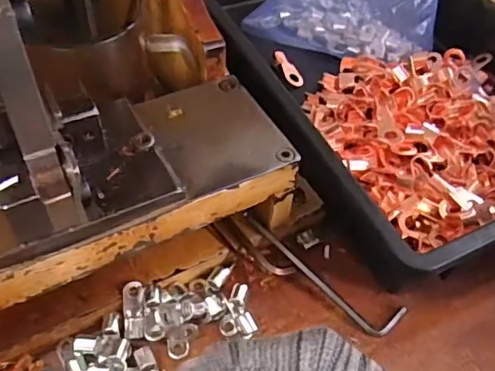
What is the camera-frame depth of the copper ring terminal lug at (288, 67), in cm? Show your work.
Opposite edges: (276, 50), (300, 87)
Physical span across the view ≈ 4.0 cm
Span in pixels = √((300 - 276)² + (87 - 50)²) = 44 px
Focal length ≈ 510 px
Depth = focal length × physical span / span in pixels = 510 × 4.0 / 44 = 46.4 cm
